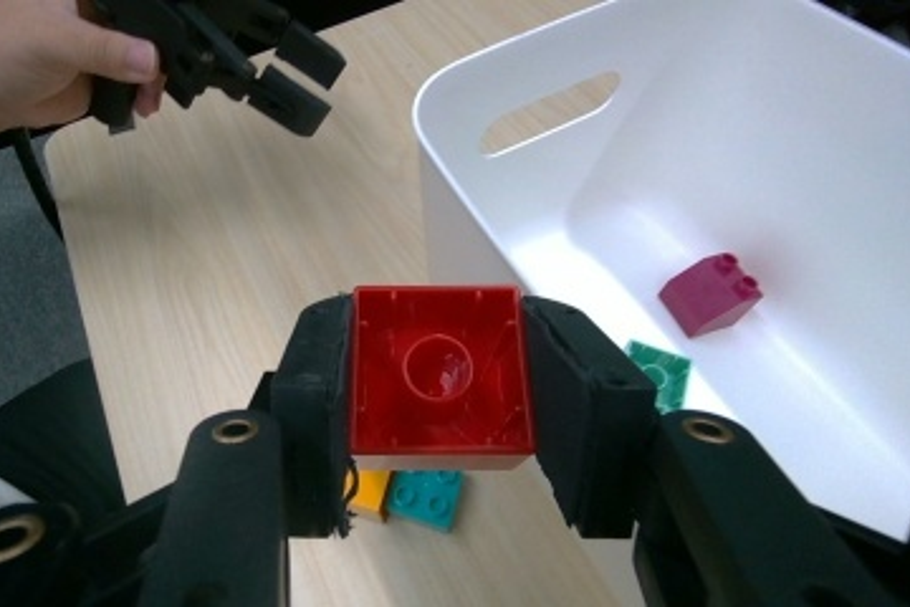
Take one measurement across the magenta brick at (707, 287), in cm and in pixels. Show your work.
Physical size ≈ 3.6 cm
Opposite edges: (692, 267), (732, 322)
Apparent size = √((732 − 692)² + (322 − 267)²) = 68 px
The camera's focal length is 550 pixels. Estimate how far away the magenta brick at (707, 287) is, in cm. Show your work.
Depth = focal length × physical size ÷ apparent size = 550 × 3.6 ÷ 68 = 29.1 cm
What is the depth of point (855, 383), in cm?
27.6
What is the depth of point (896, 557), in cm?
5.8
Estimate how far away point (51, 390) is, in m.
0.417
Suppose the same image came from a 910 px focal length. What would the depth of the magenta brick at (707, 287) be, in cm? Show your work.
Depth = focal length × physical size ÷ apparent size = 910 × 3.6 ÷ 68 = 48.2 cm
